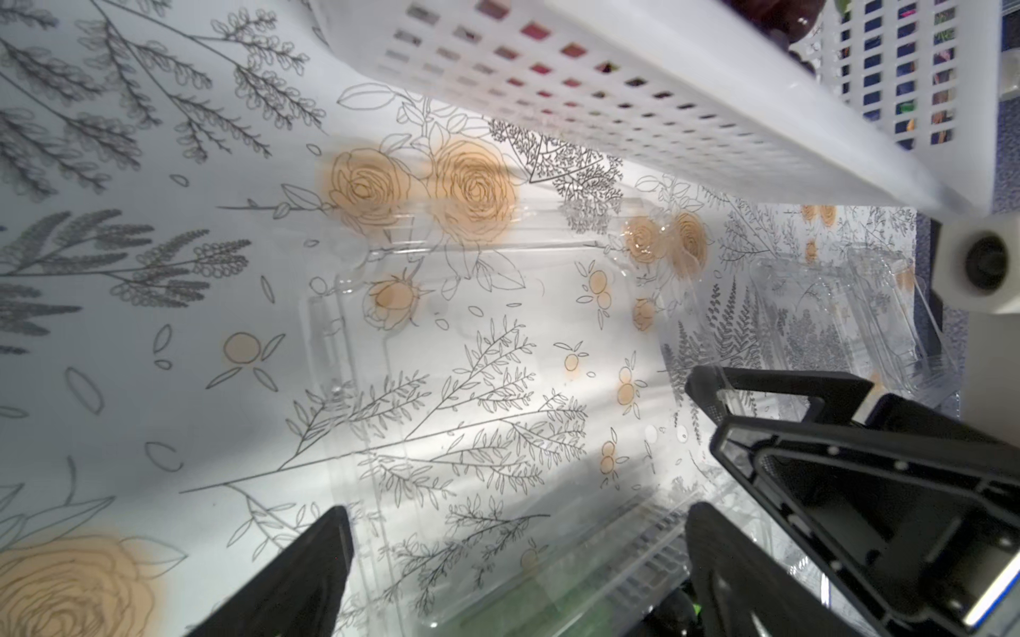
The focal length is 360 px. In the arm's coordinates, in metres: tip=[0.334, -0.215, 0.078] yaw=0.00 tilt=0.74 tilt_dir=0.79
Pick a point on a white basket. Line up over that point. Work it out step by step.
White basket: at (547, 78)
Where the gripper would land: (437, 453)
Offset right in the image ~ 0.008 m
Offset up in the image ~ 0.113 m
Image right, in the arm's axes = (cos(yaw), sin(yaw)) = (cos(0.00), sin(0.00)) = (1.000, 0.000)
Image up, in the arm's axes = (-sin(yaw), cos(yaw)) = (0.000, 1.000)
Move = offset right * image right + offset up * image up = 0.008 * (1.000, 0.000) + 0.113 * (0.000, 1.000) = (0.008, 0.113) m
New position = tip + move = (0.334, -0.215) + (0.008, 0.113) = (0.342, -0.102) m
Length of the move = sqrt(0.008**2 + 0.113**2) = 0.113 m
Lined up before moving (within 0.02 m)? 0.113 >= 0.02, so no
